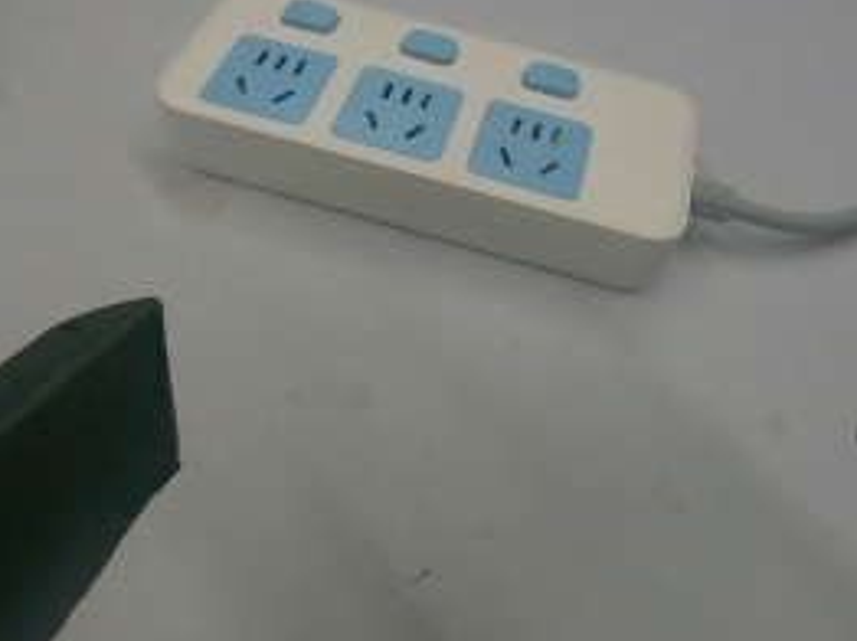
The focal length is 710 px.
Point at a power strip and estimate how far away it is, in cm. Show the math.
Pixel: (430, 132)
Endpoints: (180, 55), (689, 200)
Size in pixels = √((689 - 180)² + (200 - 55)²) = 529 px
True size ≈ 16.3 cm
Distance = focal length × true size / size in pixels = 710 × 16.3 / 529 = 21.9 cm
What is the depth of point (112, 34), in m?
0.268
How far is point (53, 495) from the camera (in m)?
0.068
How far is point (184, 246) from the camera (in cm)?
21.8
